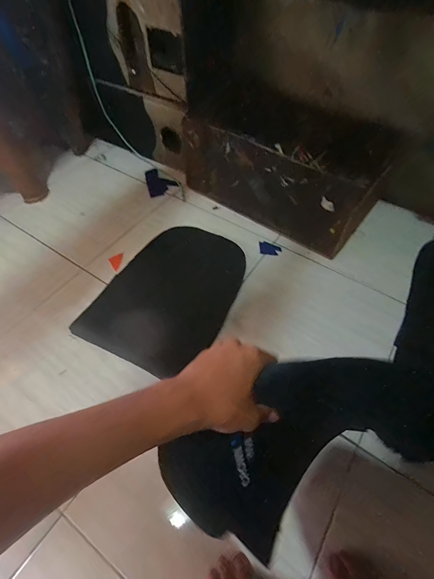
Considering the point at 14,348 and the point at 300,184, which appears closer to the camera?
the point at 14,348

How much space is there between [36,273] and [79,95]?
0.663m

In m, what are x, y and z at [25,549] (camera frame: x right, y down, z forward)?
(-0.324, 0.439, 0.503)

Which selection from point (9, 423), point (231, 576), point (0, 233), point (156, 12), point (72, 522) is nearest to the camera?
point (231, 576)

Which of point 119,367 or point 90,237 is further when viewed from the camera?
point 90,237

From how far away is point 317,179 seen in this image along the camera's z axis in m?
0.733

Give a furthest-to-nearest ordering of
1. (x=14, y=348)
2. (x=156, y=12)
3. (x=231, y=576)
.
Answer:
1. (x=156, y=12)
2. (x=14, y=348)
3. (x=231, y=576)

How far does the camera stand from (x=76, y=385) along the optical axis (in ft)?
2.170

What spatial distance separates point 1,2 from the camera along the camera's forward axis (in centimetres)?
85.4

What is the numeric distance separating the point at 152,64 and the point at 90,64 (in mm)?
249

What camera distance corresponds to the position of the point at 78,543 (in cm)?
50.5

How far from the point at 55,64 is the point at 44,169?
1.084ft

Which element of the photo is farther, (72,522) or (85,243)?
(85,243)

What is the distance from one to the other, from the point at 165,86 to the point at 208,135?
193 millimetres

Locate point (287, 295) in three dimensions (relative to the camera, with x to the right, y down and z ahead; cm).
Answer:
(19.5, 1.7, 82.5)

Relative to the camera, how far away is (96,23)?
0.875m

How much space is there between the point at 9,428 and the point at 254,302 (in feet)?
2.000

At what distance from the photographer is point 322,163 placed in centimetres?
69.1

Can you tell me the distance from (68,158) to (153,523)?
1.187 meters

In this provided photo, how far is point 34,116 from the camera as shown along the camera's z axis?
3.392 feet

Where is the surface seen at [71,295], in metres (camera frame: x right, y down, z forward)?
(-0.375, 0.014, 0.769)

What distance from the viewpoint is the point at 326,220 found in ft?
2.599

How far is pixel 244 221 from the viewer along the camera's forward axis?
0.944m
